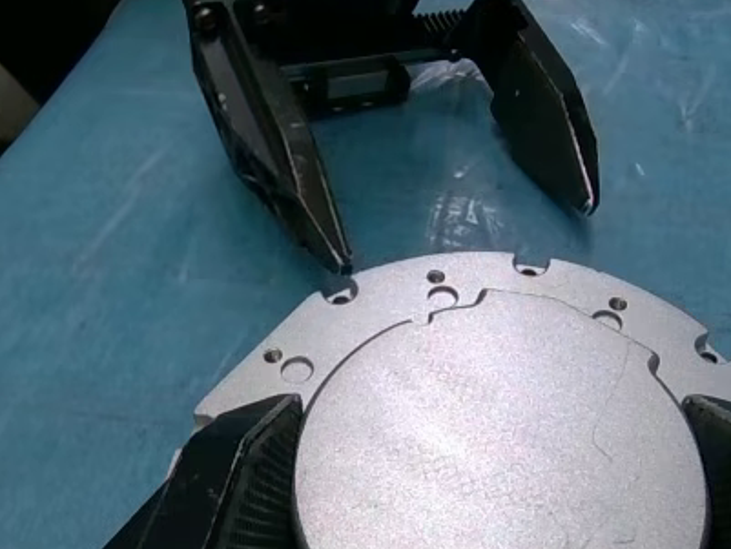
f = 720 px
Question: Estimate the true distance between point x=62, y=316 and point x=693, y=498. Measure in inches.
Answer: around 5.3 inches

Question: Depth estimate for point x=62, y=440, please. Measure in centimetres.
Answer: around 14.3 centimetres

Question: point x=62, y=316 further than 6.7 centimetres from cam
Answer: yes

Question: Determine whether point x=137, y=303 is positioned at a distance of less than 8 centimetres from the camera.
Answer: no

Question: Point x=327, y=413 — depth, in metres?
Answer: around 0.093 metres

